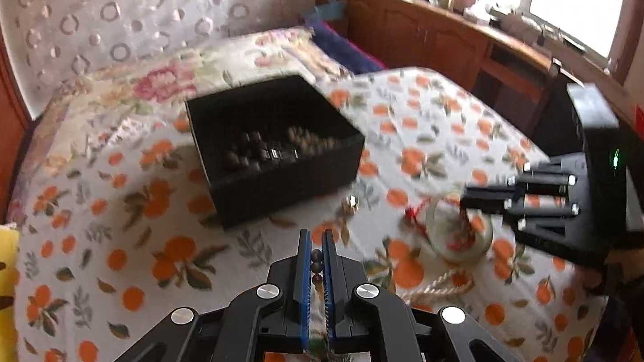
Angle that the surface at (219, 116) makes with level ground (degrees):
75°
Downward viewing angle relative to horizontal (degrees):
48°
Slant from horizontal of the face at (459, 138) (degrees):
0°
